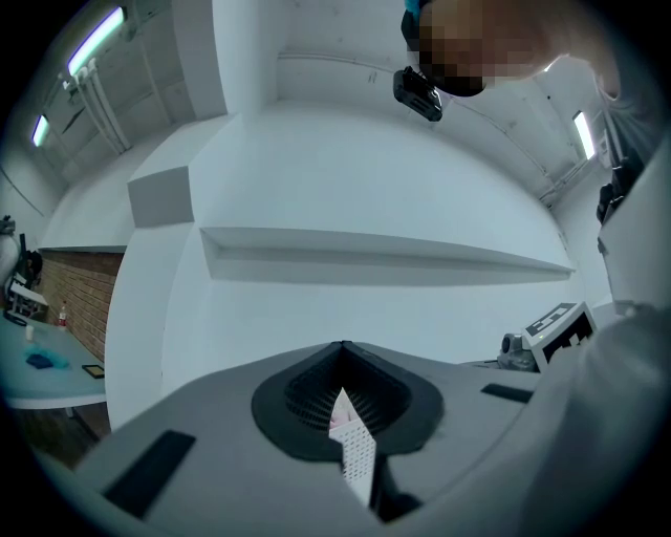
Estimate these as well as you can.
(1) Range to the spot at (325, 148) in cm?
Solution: 72.8
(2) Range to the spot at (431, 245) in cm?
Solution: 62.9
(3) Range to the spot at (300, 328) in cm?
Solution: 54.7
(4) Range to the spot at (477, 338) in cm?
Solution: 62.5
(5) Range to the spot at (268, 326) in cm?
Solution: 53.1
